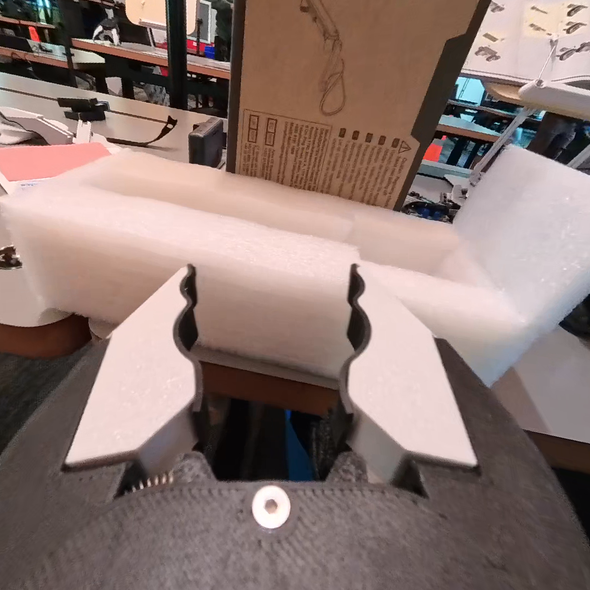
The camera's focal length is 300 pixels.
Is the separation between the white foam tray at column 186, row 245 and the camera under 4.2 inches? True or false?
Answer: false
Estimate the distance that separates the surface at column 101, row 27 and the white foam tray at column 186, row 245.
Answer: ~92.3 inches
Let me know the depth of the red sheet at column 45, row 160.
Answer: Its depth is about 13.3 inches.
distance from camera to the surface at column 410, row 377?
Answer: It's about 3.1 inches away.
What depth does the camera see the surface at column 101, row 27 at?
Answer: That's 64.3 inches.
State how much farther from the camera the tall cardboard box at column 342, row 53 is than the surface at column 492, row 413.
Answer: About 4.7 inches.
